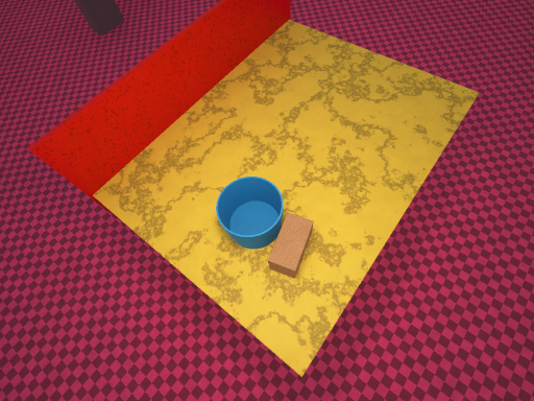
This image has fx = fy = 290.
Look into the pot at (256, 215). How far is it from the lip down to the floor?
13.7 cm
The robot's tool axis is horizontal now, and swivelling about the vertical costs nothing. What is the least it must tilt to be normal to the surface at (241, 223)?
90°
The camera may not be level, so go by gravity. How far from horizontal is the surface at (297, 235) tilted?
0°
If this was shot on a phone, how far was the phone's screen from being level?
28°
